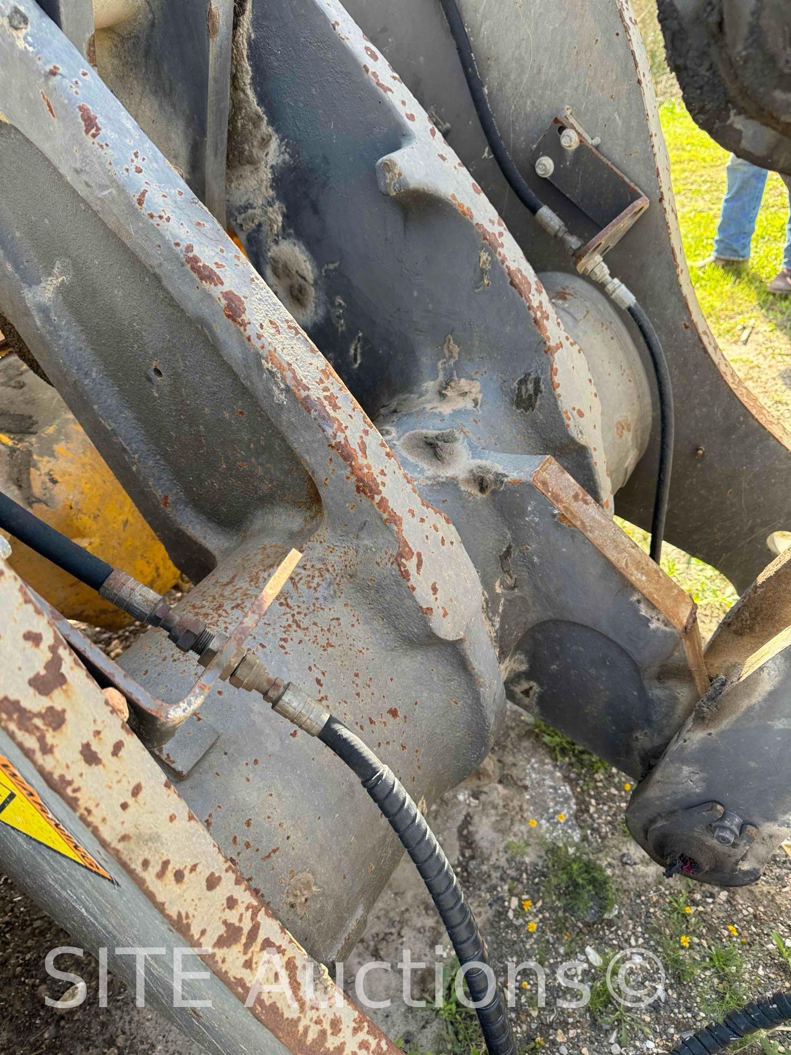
Input: Need to know the nearer one: the steel bracket plate near x=587, y=188 or pixel x=347, y=665. Return JSON.
Output: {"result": "pixel x=347, y=665"}
Input: At what distance from the camera does the black hydraulic hose near x=663, y=427 appear in centimetres? Return JSON.
Output: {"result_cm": 173}
Input: Guess how far pixel x=487, y=412 is from the lens. (in centimetres) Return JSON.
Output: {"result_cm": 156}
Input: Under 300 cm from the camera, pixel x=48, y=282? Return JSON.
Output: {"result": true}
